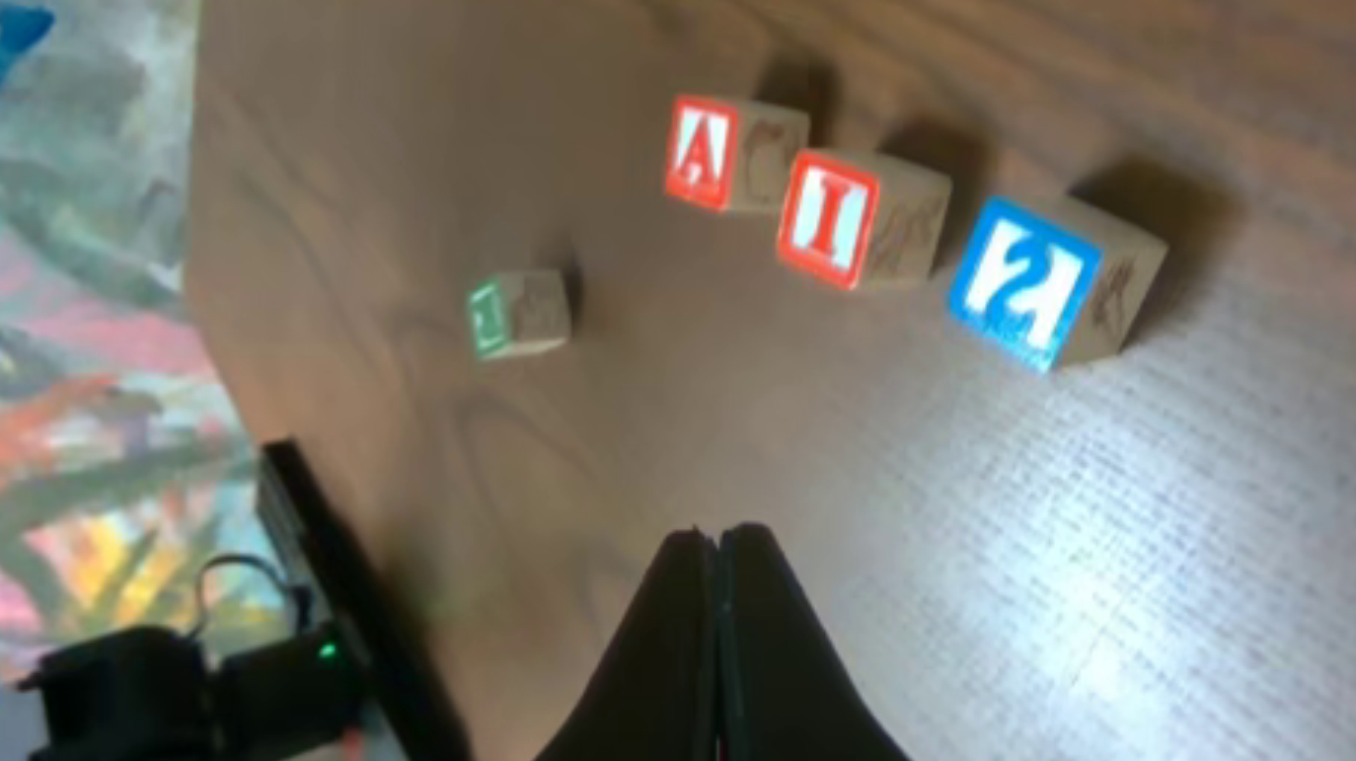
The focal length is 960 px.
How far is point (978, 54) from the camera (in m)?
0.247
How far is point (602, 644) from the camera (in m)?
0.391
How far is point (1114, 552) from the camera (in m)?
0.224
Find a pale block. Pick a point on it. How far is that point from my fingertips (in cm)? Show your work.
Where the fingertips would meet: pixel (702, 602), depth ≈ 9.5 cm
Pale block: pixel (735, 137), depth ≈ 27.6 cm
Forward = object depth − fingertip depth = 27.6 − 9.5 = 18.1 cm
Right of the fingertips ≈ 0.9 cm
Down from the fingertips ≈ -6.7 cm
Total distance = √(forward² + right² + down²) = √(18.1² + 0.9² + (-6.7)²) = 19.3 cm
